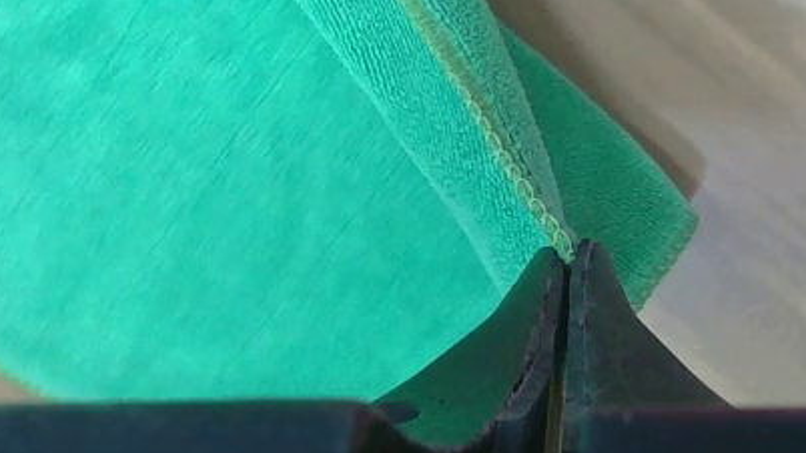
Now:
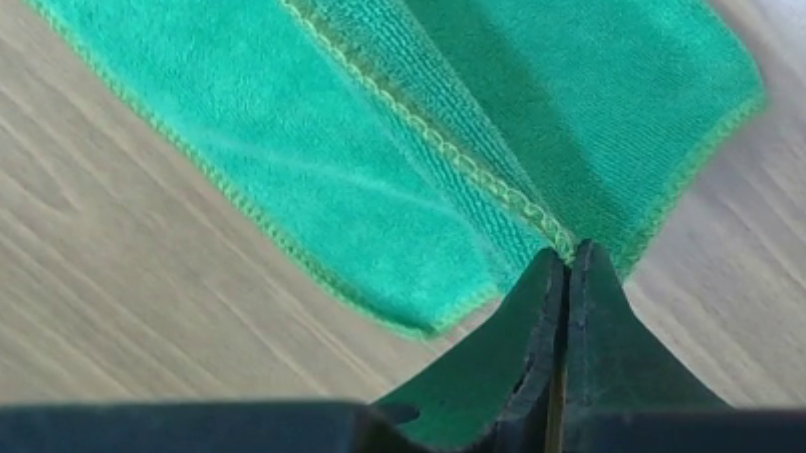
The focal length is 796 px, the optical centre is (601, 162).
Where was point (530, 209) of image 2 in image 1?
moved
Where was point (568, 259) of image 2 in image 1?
on the gripper
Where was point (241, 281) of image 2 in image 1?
out of view
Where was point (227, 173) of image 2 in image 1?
hidden
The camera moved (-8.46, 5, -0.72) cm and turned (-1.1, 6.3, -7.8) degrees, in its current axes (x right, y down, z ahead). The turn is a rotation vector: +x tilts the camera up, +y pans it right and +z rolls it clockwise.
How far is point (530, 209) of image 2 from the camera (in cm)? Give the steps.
Match in image 1: it moved, so can't triangulate
Depth by eye ≈ 16.7 cm
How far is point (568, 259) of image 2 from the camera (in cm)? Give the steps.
Match in image 1: it moves with the camera, so can't triangulate
Depth by eye ≈ 13.7 cm
